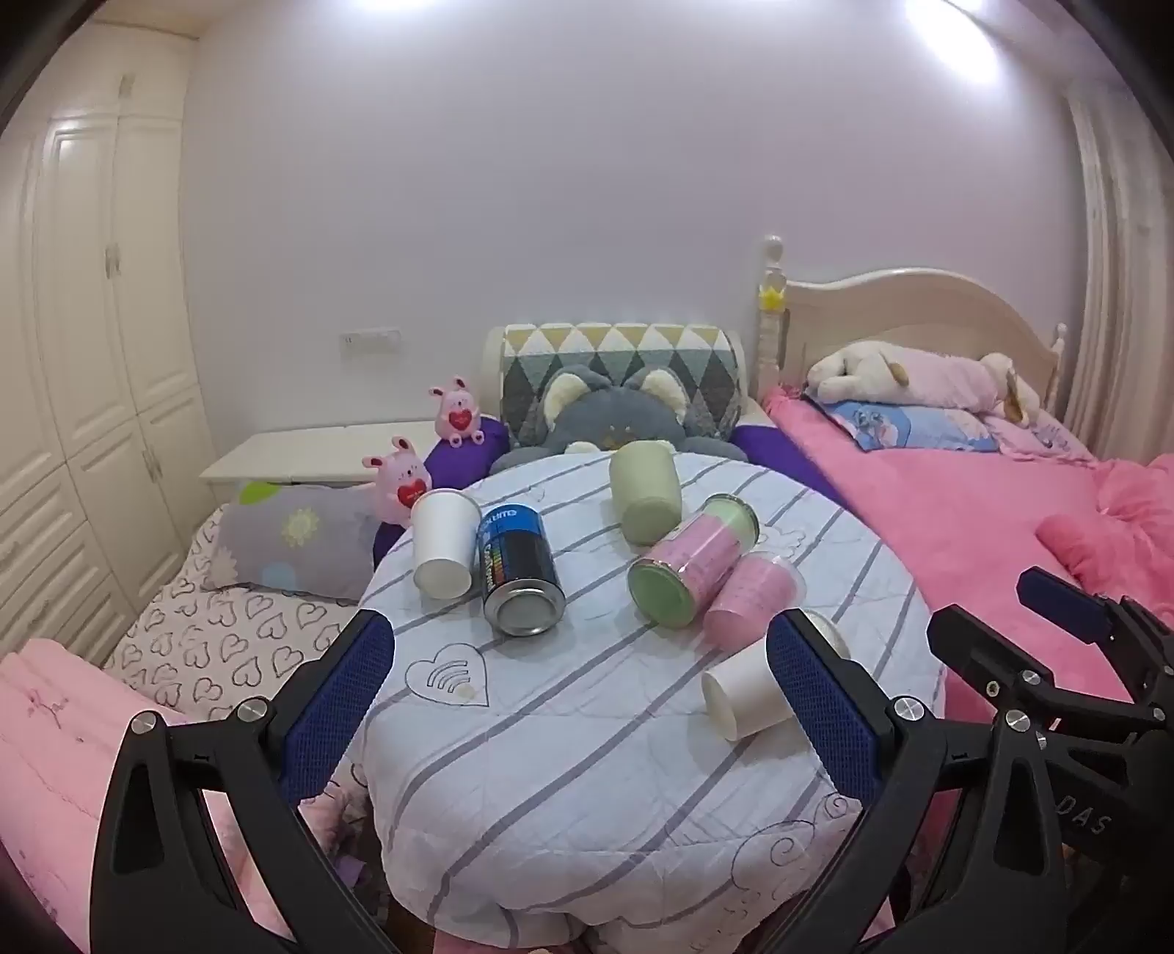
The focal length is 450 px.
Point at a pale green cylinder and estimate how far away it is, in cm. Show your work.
Location: (646, 485)
Edges: (613, 498), (680, 487)
Apparent size = √((680 − 613)² + (498 − 487)²) = 68 px
Real size ≈ 7.2 cm
Depth = focal length × real size ÷ apparent size = 450 × 7.2 ÷ 68 = 47.6 cm
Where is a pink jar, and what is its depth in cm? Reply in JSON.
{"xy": [764, 584], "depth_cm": 31.9}
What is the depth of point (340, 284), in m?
1.267
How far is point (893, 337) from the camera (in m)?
1.242
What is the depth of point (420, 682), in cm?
30.2
